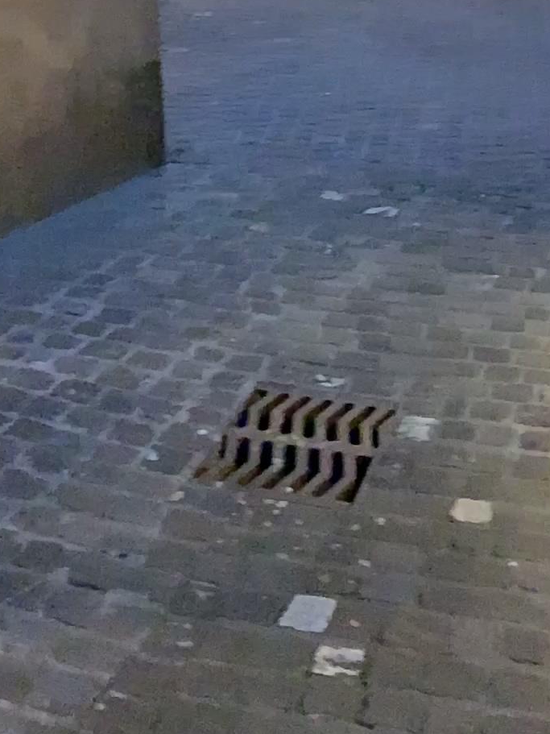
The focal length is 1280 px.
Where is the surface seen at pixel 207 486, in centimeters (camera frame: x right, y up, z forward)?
(-14, -25, 277)

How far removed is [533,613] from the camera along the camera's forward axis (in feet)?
7.64

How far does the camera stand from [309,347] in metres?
3.38

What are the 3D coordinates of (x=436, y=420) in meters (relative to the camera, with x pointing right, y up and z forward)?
(0.38, -0.12, 3.04)

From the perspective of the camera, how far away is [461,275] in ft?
12.6

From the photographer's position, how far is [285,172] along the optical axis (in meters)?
4.75

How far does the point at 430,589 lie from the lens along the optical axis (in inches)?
94.9

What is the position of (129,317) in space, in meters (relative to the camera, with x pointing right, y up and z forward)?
(-0.39, 0.14, 3.49)

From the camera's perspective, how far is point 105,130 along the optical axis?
443cm

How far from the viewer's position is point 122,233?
4095 millimetres

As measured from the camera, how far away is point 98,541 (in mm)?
2534

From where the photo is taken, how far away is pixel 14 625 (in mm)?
2271
